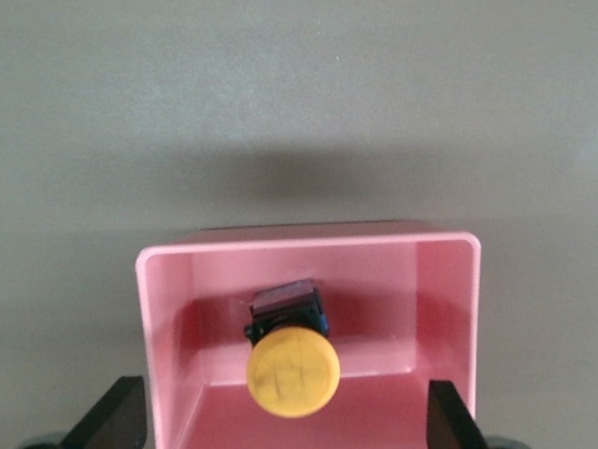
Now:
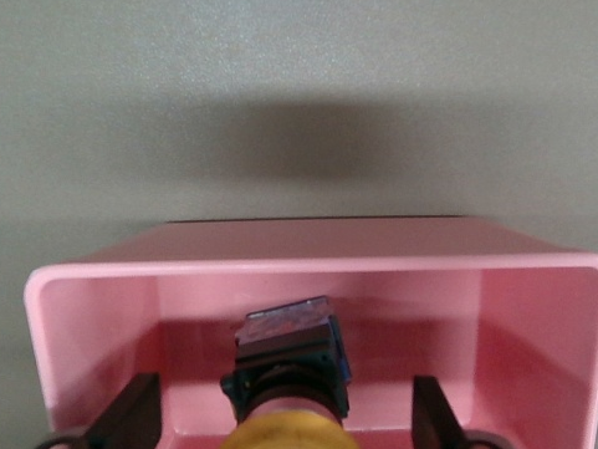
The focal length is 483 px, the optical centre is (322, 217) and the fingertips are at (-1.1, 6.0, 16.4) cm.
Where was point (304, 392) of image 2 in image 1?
[300, 325]
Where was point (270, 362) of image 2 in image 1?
[275, 315]
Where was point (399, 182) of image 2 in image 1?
[358, 199]
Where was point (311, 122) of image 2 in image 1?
[297, 159]
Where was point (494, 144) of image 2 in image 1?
[420, 172]
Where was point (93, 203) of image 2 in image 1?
[148, 218]
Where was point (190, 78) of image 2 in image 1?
[216, 132]
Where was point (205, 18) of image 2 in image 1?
[227, 93]
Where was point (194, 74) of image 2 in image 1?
[219, 129]
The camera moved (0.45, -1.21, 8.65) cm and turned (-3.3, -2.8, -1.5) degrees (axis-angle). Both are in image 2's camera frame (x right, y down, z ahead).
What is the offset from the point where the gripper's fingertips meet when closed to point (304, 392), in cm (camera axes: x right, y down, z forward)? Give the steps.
In image 1: (300, 325)
Lens distortion: small
Without the rotation = (300, 325) rotated by (3.3, 2.8, 1.5) degrees = (321, 296)
Shift in y = 296 - 392 = -96 px
Pixels from centre = 296 - 217 = 79 px
Depth = (focal length * move down - pixels from centre * move ahead) / shift = (483 * (-1.21) - 79 * 8.65) / (-96) = (-584.43 - 683.35) / (-96) = -1267.78 / (-96) = 13.2 cm
Right of the camera = (x - centre x) * depth / focal length = (304 - 322) * 13.2 / 483 = -0.5 cm
Down from the camera = (y - centre y) * depth / focal length = (392 - 217) * 13.2 / 483 = 4.8 cm
Offset = (right, down, depth) - fingertips = (-0.5, 4.8, 13.2) - (-1.1, 6.0, 16.4) = (0.6, -1.2, -3.2) cm
Is that point where the fingertips would close? maybe
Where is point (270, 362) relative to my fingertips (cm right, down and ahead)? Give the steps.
In image 1: (275, 315)
Lens distortion: small
Without the rotation = (275, 315) rotated by (3.3, 2.8, 1.5) degrees = (297, 285)
Shift in y = 285 - 362 = -77 px
Pixels from centre = 285 - 217 = 68 px
Depth = (focal length * move down - pixels from centre * move ahead) / shift = (483 * (-1.21) - 68 * 8.65) / (-77) = (-584.43 - 588.2) / (-77) = -1172.63 / (-77) = 15.2 cm
Right of the camera = (x - centre x) * depth / focal length = (270 - 322) * 15.2 / 483 = -1.6 cm
Down from the camera = (y - centre y) * depth / focal length = (362 - 217) * 15.2 / 483 = 4.6 cm
Offset = (right, down, depth) - fingertips = (-1.6, 4.6, 15.2) - (-1.1, 6.0, 16.4) = (-0.5, -1.4, -1.2) cm
Is that point where the fingertips would close? maybe
